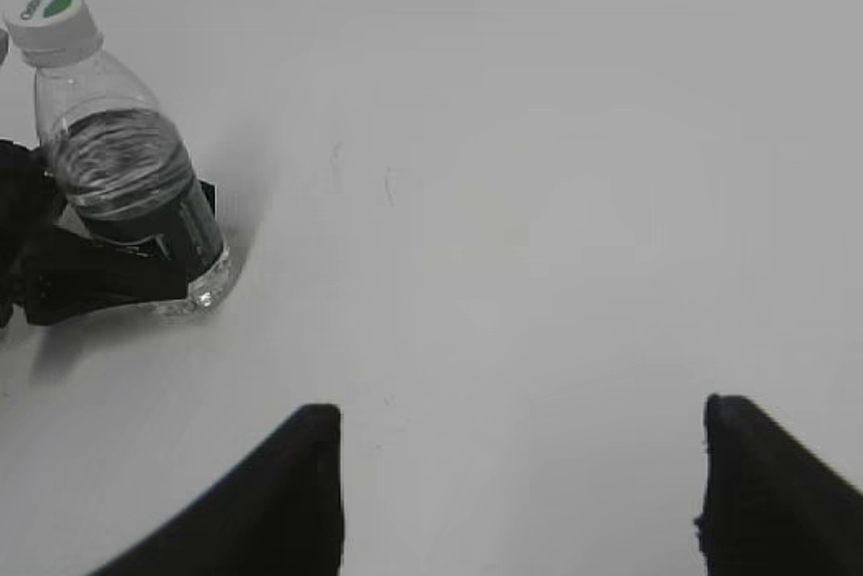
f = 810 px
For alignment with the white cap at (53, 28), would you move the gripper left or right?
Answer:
left
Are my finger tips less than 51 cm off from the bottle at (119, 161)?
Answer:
Yes
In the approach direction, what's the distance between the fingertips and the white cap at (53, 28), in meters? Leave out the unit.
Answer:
0.259
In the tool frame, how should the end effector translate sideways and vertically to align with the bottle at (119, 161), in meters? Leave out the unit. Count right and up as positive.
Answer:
-0.180, -0.025
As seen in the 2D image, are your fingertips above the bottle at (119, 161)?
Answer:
No
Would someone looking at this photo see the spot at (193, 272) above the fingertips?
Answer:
Yes
